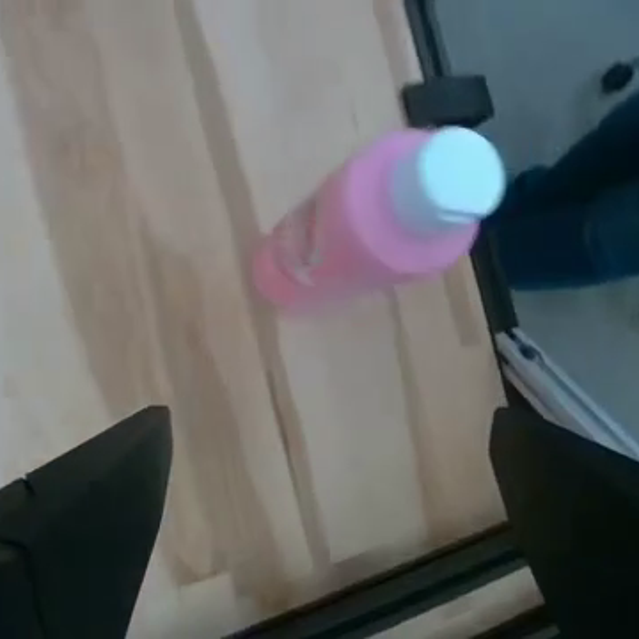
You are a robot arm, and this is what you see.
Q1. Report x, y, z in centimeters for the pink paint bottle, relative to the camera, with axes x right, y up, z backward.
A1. (2.9, 3.0, -18.2)

